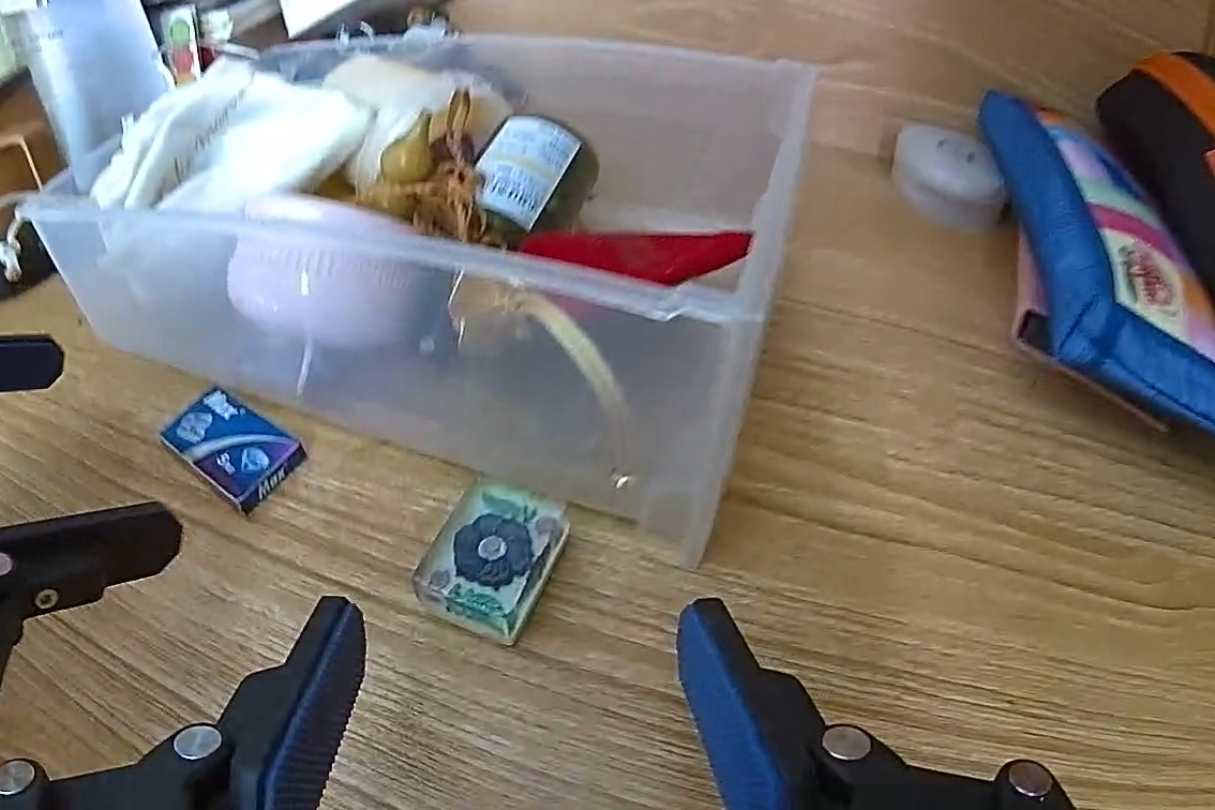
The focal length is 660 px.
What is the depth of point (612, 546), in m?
0.164
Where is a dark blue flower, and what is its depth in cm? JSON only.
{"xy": [494, 549], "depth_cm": 15.2}
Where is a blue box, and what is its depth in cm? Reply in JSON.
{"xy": [226, 441], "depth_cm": 18.9}
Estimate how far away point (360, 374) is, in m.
0.169
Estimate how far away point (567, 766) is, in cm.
12.9
